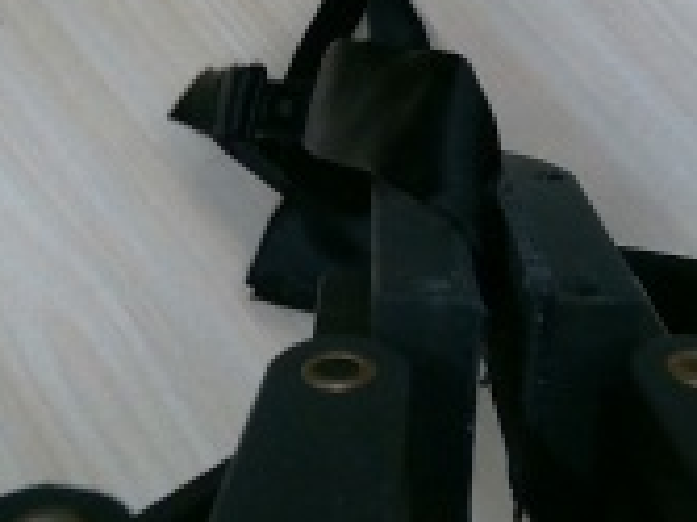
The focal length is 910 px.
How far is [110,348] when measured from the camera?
0.690ft

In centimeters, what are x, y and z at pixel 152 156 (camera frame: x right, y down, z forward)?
(-4.7, -2.5, 21.7)

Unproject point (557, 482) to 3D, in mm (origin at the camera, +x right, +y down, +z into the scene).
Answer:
(18, 19, 81)

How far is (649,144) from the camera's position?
0.205 metres

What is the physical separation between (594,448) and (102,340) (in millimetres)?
152

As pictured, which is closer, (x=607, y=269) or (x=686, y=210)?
(x=607, y=269)

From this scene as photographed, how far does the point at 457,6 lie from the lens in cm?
21.5

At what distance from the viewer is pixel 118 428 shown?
0.679 feet

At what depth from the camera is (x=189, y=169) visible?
216 millimetres

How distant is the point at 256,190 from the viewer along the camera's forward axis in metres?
0.213

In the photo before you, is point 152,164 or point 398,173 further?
point 152,164

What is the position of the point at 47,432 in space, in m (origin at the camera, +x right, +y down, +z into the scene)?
(-0.066, 0.037, 0.209)

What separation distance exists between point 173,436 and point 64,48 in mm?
99

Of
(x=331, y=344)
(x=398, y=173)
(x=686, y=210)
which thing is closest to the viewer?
(x=331, y=344)

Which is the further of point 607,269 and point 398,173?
point 398,173

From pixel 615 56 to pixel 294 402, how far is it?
0.165 metres

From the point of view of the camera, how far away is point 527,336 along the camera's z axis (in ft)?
0.259

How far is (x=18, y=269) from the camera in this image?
216 mm

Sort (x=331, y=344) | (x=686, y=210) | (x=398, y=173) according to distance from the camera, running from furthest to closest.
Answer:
(x=686, y=210) > (x=398, y=173) > (x=331, y=344)

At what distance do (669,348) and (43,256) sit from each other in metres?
0.171

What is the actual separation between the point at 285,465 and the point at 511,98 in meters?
0.162

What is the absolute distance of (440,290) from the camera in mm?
80

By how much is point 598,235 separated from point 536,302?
0.016 meters
